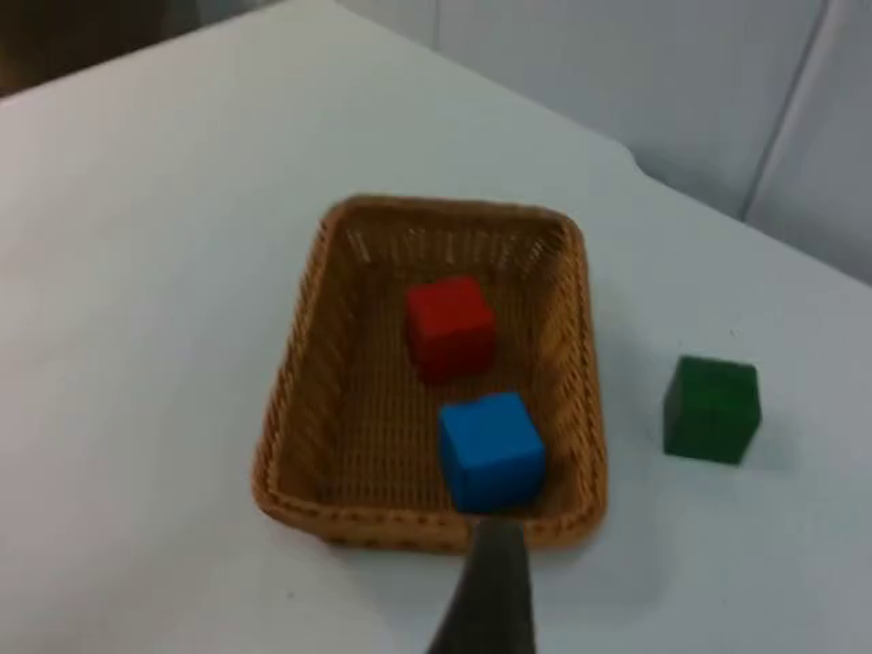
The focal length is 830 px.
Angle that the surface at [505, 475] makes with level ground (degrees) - 86°
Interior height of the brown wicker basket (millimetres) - 57 mm
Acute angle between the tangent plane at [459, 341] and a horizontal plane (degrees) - 88°
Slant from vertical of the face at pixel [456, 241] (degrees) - 16°
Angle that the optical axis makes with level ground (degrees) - 44°
